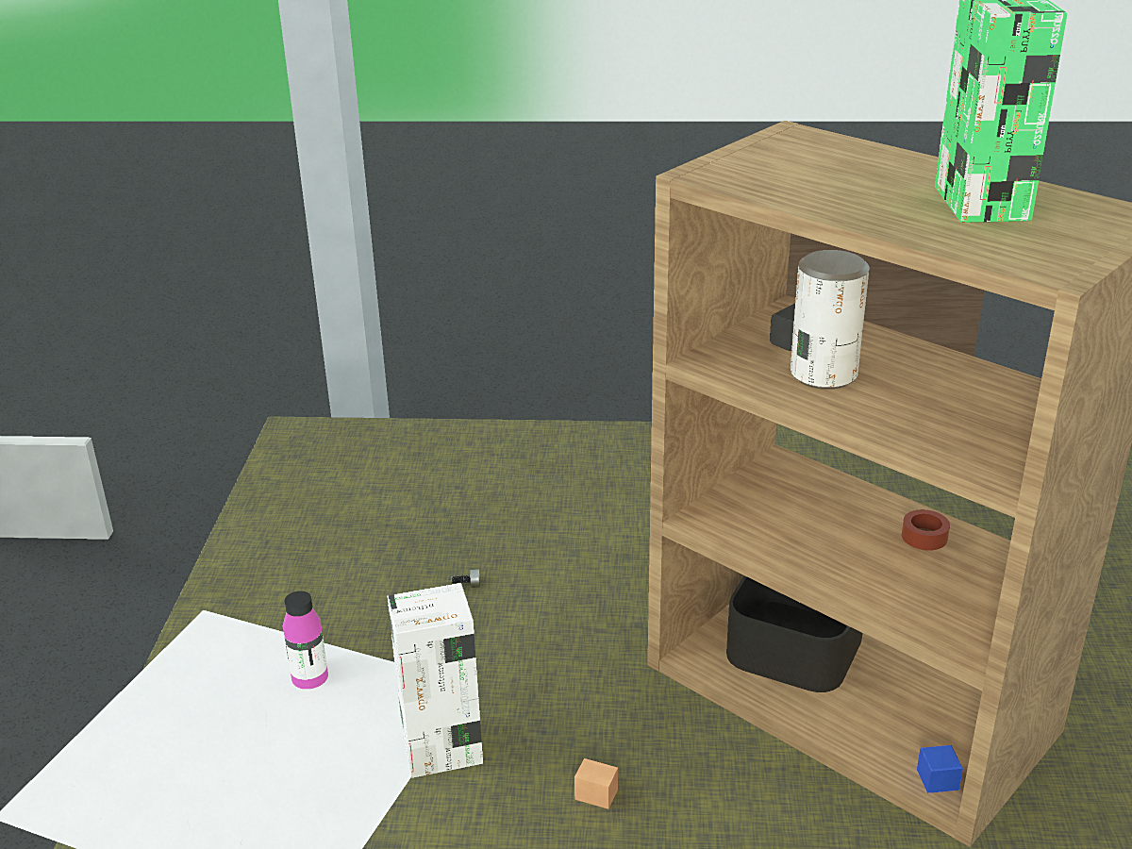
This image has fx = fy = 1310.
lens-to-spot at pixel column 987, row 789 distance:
1.28 m
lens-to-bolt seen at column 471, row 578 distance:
1.67 m
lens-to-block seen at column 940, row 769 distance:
1.33 m
